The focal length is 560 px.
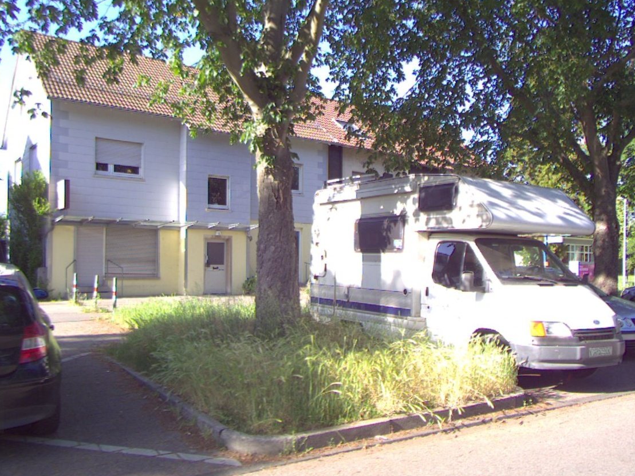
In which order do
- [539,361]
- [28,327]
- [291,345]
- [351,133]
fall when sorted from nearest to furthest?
1. [28,327]
2. [291,345]
3. [539,361]
4. [351,133]

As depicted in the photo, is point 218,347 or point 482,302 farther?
point 482,302

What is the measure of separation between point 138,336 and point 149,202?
13.8 metres

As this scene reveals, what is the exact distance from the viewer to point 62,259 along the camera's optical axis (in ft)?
62.0

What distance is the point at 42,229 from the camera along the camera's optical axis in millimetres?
18646

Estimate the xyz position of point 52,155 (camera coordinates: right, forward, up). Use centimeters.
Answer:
(-901, 1880, 270)

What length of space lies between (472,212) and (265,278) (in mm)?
2856

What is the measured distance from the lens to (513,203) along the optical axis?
24.8ft

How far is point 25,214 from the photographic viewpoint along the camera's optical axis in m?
19.0

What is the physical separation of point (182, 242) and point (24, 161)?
724 cm

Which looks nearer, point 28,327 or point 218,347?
point 28,327

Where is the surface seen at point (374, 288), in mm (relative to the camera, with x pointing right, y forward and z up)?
(898, 8968, -769)

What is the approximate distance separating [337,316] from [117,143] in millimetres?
15031

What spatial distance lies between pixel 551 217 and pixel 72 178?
53.6 feet

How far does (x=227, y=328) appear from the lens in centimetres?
725

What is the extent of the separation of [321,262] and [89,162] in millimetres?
12707

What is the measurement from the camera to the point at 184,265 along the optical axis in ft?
69.1

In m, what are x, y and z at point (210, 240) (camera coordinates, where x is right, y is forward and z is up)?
(-4.22, 22.03, -0.09)

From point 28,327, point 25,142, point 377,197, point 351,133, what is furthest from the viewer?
point 25,142

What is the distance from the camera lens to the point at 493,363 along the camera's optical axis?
6.39m

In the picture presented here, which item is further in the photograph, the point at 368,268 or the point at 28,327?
the point at 368,268

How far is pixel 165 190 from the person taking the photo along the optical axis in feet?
69.8

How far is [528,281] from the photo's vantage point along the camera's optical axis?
7259 mm
